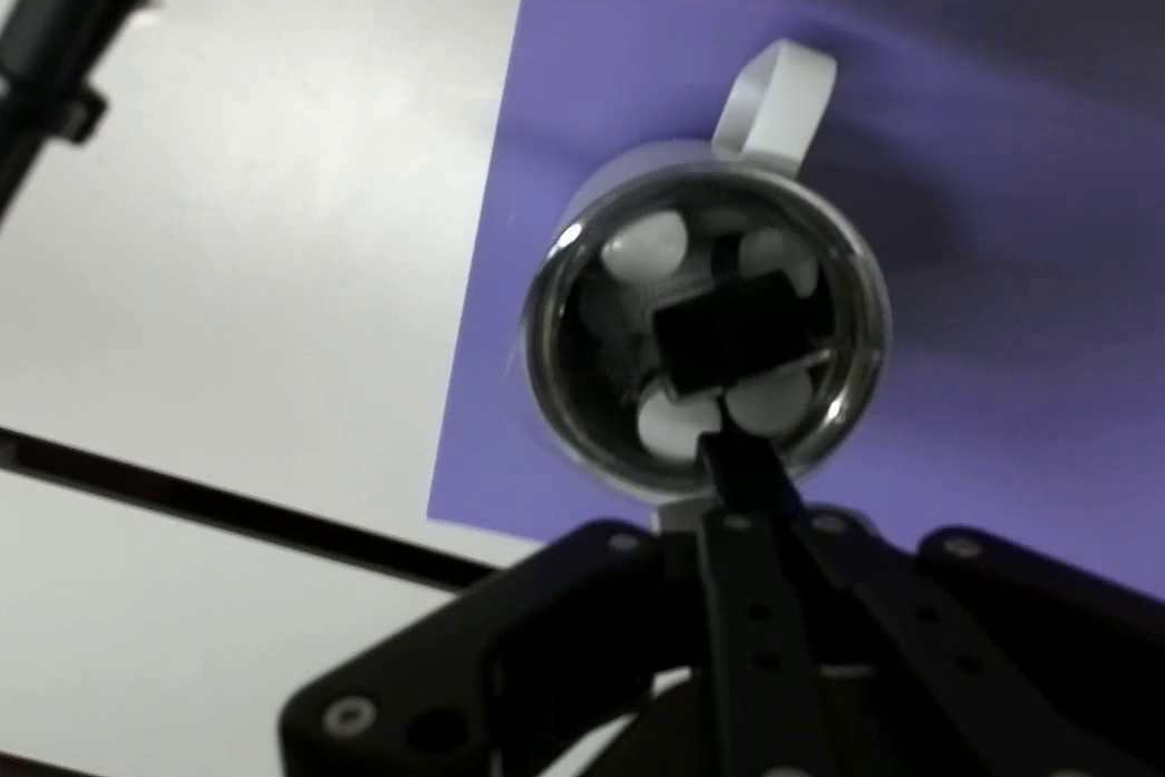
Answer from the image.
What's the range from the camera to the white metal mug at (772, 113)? It's about 0.188 metres away.
